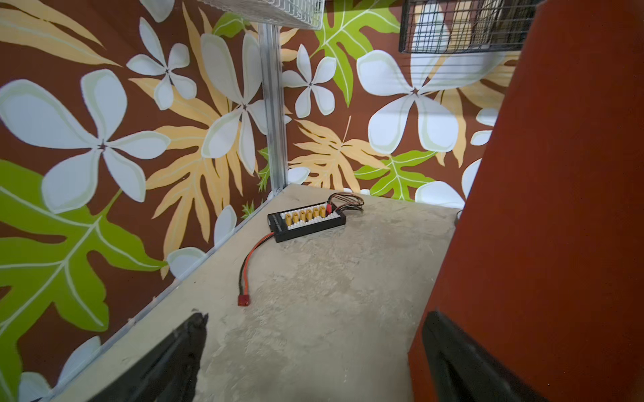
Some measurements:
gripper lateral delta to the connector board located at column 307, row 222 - left by 23 mm
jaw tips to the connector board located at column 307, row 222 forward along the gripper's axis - 285 mm
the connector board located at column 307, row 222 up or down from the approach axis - down
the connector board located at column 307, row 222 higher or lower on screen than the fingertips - higher
